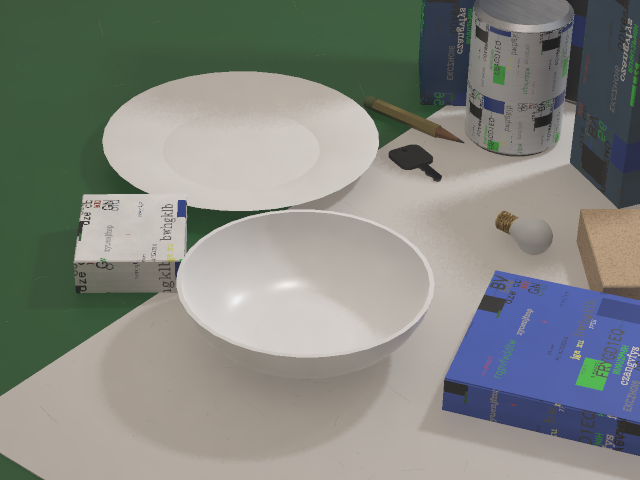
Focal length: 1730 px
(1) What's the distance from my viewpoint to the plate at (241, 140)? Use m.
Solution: Approximately 1.3 m.
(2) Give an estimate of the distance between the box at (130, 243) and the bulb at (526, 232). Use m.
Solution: Approximately 0.3 m.
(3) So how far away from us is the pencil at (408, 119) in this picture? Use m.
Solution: Approximately 1.3 m.
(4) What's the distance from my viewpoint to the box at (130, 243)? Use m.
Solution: Approximately 1.1 m.
